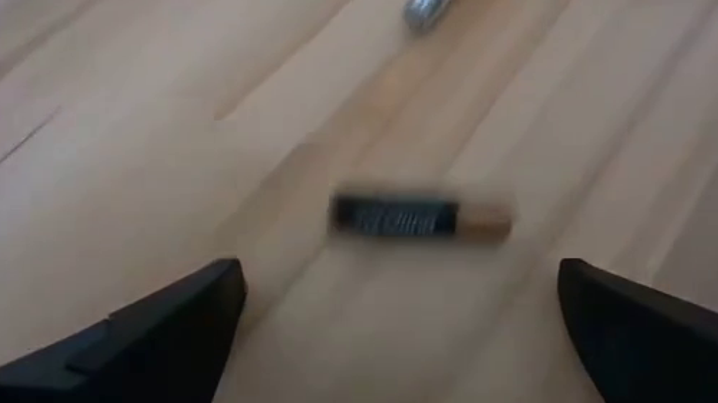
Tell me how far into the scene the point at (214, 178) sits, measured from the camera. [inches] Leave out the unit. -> 4.4
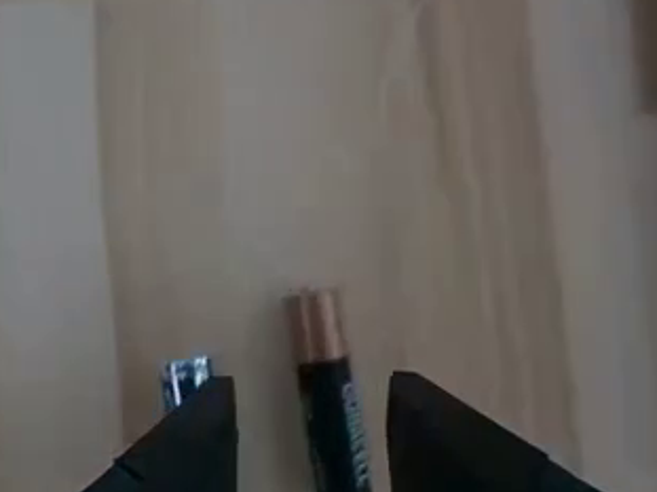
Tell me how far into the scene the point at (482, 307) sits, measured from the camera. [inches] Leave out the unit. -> 5.6
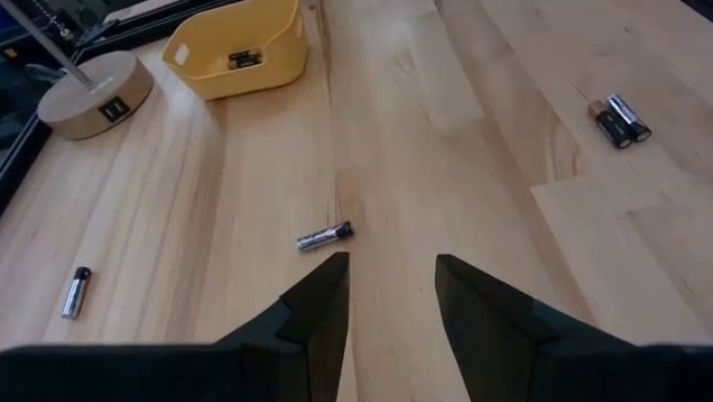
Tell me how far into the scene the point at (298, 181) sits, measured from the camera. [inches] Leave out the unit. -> 12.5
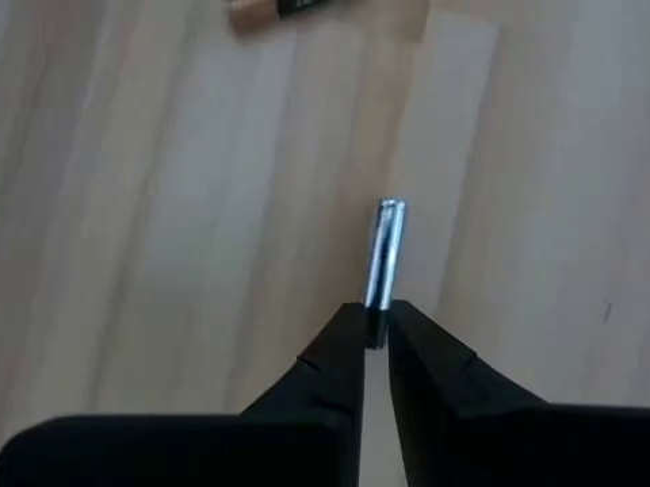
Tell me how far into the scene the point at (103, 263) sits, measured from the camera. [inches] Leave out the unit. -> 4.9
